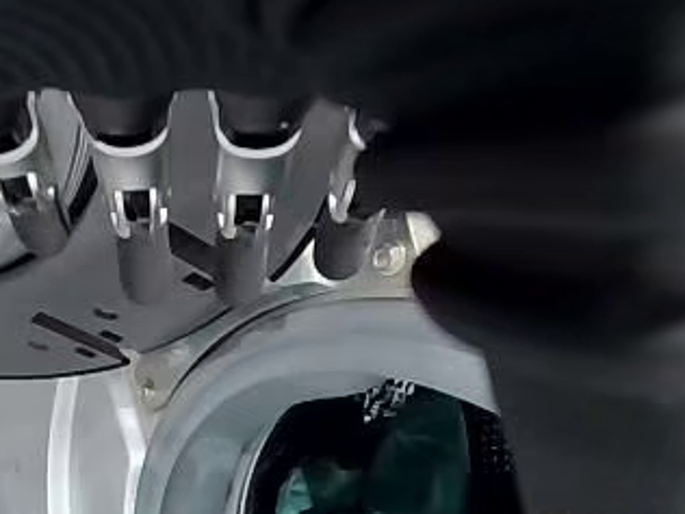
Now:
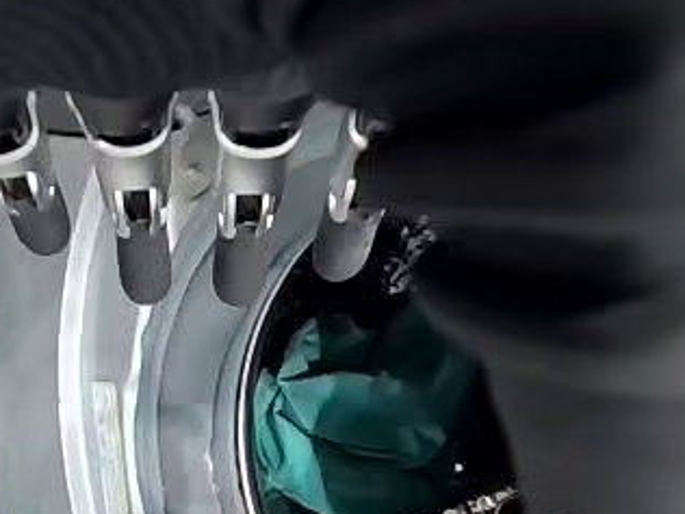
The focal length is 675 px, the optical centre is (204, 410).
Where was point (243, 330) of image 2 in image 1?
[230, 504]
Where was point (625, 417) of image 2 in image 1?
on the gripper
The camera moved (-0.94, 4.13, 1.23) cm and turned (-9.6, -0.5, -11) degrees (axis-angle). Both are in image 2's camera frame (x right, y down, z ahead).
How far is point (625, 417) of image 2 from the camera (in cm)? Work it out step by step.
Match in image 1: it moves with the camera, so can't triangulate
Depth: about 6.0 cm
